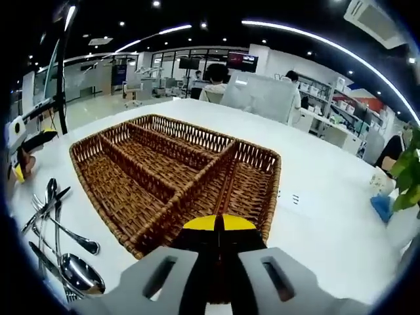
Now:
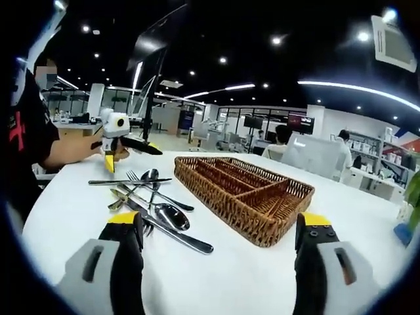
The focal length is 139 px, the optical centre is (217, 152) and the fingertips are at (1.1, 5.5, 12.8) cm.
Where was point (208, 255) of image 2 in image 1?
out of view
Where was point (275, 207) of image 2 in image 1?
[222, 204]
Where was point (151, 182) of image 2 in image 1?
[53, 205]
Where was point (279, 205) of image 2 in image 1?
[229, 196]
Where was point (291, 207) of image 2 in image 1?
[248, 195]
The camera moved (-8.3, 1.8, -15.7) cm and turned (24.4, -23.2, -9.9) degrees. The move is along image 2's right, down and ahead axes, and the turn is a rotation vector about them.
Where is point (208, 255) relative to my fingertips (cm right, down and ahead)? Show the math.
Same point in image 1: out of view, so can't triangulate
Estimated depth ≈ 15.2 cm
Right of the camera ≈ -1.3 cm
Down from the camera ≈ 14.3 cm
Offset = (right, down, depth) - fingertips = (-1.3, 14.3, 15.2) - (1.1, 5.5, 12.8) = (-2.4, 8.8, 2.4) cm
If I closed now, would that point be between the fingertips? no
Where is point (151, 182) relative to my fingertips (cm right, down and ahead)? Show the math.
Same point in image 1: (53, 205)
Lens distortion: large, but it mostly cancels out here
Without the rotation = (53, 205) rotated by (-24.4, 23.2, 9.9) degrees = (121, 232)
Disparity in y = 232 - 182 = 50 px
Pixels from centre = 232 - 152 = 80 px
Depth = (focal length * move down - pixels from centre * move ahead) / disparity = (139 * 1.8 - 80 * (-15.7)) / 50 = (250.2 - (-1256)) / 50 = 1506.2 / 50 = 30.1 cm
Right of the camera ≈ -16.1 cm
Down from the camera ≈ 7.4 cm
Offset = (right, down, depth) - fingertips = (-16.1, 7.4, 30.1) - (1.1, 5.5, 12.8) = (-17.2, 1.9, 17.3) cm
If I closed now, would that point be between the fingertips? no
